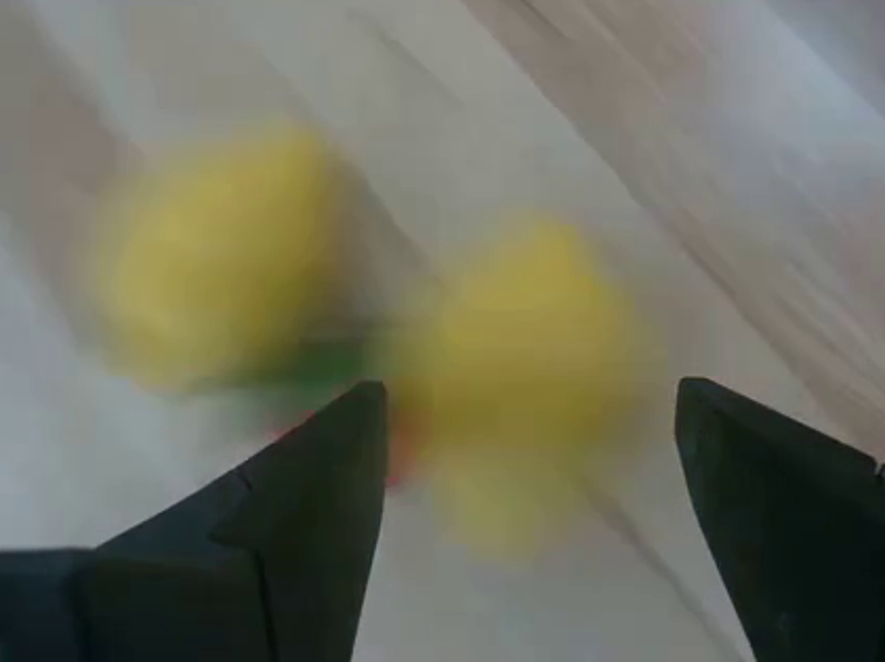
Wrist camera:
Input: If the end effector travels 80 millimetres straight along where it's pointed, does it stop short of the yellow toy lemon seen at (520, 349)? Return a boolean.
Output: False
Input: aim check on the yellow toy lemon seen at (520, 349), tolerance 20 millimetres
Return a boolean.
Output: True
